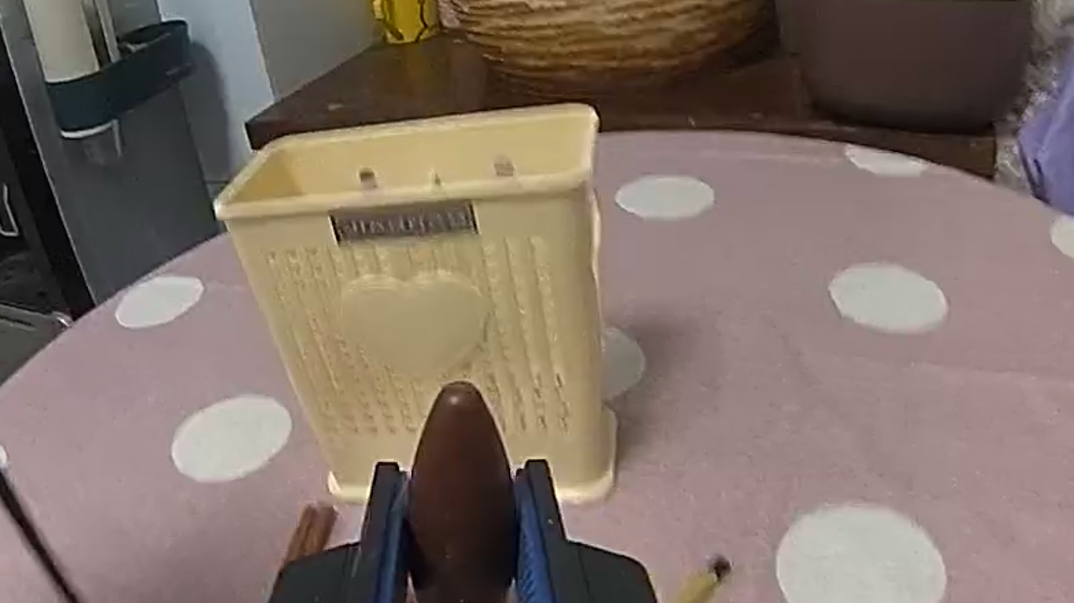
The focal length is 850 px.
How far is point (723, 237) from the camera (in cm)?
53.5
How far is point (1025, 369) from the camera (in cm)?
36.1
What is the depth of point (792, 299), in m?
0.46
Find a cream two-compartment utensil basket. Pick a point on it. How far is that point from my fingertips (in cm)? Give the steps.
Where the fingertips would meet: at (465, 505), depth ≈ 12.9 cm
Cream two-compartment utensil basket: at (409, 256), depth ≈ 30.7 cm
Ahead = object depth - fingertip depth = 30.7 - 12.9 = 17.8 cm
Right of the fingertips ≈ -1.9 cm
Down from the fingertips ≈ -4.3 cm
Straight-line distance = √(ahead² + right² + down²) = √(17.8² + (-1.9)² + (-4.3)²) = 18.4 cm
